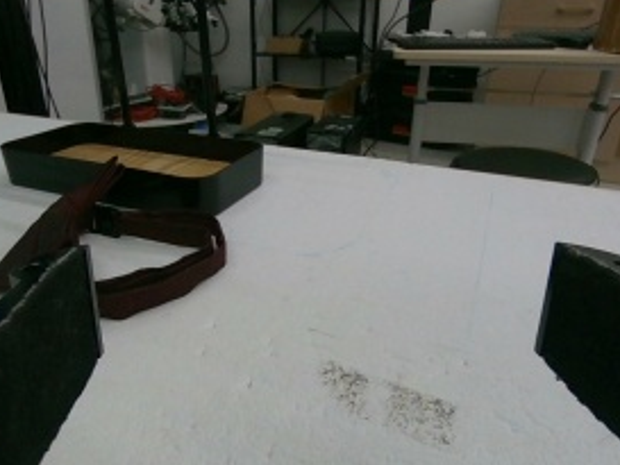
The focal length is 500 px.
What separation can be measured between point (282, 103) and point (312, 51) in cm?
59.5

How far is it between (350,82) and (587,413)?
2714 millimetres

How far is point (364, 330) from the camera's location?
0.222 metres

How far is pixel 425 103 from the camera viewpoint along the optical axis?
1.832m

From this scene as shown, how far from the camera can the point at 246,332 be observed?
0.217 metres

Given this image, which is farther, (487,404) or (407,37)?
(407,37)

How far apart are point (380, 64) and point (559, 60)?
1492 mm

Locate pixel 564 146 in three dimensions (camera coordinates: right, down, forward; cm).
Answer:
(91.1, -31.0, 187.1)

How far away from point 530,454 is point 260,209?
0.228 metres

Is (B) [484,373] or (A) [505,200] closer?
(B) [484,373]

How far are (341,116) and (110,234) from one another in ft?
5.972

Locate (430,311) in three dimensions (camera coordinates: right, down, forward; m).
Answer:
(0.056, 0.037, 0.236)

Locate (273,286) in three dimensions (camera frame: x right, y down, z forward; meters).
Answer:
(-0.019, 0.028, 0.252)

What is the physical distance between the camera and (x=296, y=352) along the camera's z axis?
0.206 meters

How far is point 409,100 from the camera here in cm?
278.1

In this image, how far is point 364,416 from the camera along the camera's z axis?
175 mm

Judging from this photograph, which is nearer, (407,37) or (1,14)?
(1,14)

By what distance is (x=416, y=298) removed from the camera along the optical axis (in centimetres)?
24.7

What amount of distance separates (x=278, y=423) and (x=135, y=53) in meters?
3.239

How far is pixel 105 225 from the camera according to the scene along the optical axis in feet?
0.976

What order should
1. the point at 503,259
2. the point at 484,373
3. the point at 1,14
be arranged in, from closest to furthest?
the point at 484,373 → the point at 503,259 → the point at 1,14

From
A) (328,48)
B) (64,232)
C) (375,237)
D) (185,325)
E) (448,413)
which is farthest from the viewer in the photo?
(328,48)

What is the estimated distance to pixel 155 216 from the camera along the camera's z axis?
0.987ft
